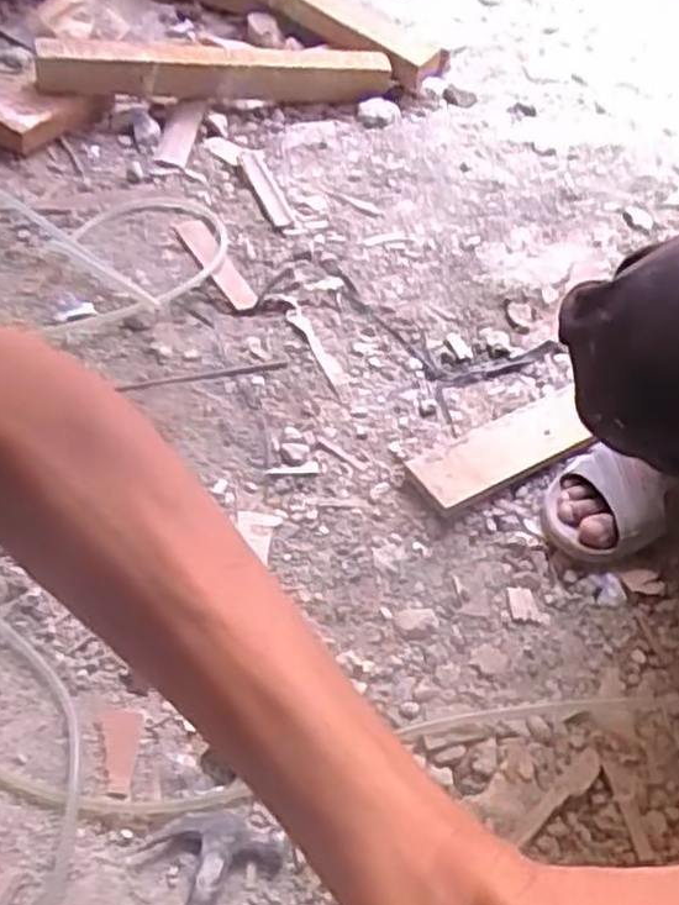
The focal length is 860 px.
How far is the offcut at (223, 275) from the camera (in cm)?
102.3
